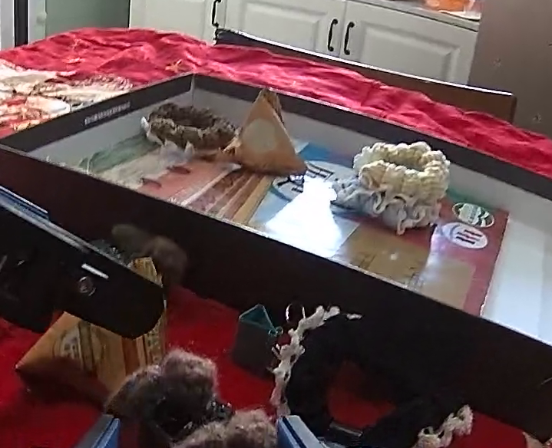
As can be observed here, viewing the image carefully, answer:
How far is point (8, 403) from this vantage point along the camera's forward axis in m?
0.18

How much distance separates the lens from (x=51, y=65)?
0.60 metres

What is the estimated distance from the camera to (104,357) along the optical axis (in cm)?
18.6

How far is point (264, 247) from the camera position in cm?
23.5

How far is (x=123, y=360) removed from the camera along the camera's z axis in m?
0.19

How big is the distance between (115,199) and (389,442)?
0.541 ft

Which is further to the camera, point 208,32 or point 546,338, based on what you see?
point 208,32

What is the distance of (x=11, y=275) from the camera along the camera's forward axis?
0.346 ft

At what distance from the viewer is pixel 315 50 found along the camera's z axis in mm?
1895

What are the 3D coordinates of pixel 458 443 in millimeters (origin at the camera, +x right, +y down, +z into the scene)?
(72, 81, 200)

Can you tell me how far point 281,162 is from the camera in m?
0.37

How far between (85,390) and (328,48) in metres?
1.82

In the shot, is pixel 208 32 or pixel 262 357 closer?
pixel 262 357

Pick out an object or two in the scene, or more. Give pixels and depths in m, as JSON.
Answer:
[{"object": "black crochet scrunchie", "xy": [351, 382], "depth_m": 0.215}, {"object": "teal binder clip", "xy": [259, 336], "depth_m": 0.214}]

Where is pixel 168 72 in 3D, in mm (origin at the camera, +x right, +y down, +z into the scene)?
(-112, -165, 595)

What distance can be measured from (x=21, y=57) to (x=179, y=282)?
49.4 cm

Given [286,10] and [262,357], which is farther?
[286,10]

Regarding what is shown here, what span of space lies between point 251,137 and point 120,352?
20.6 cm
